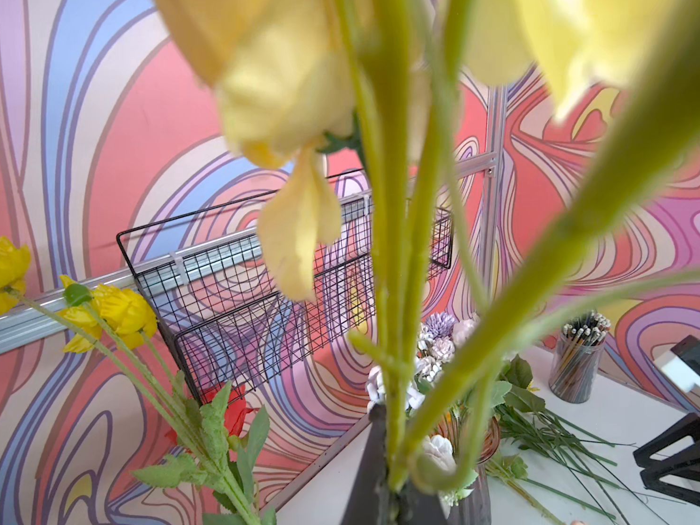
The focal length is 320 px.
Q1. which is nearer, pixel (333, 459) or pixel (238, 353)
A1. Pixel (238, 353).

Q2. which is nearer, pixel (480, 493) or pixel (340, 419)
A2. Pixel (480, 493).

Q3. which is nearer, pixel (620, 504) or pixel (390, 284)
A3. Pixel (390, 284).

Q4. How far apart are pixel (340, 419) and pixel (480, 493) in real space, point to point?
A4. 330 millimetres.

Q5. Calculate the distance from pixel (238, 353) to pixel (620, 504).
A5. 661 millimetres.

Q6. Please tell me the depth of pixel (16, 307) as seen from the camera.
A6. 331 millimetres.

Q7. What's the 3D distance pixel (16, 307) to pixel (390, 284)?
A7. 404 millimetres.

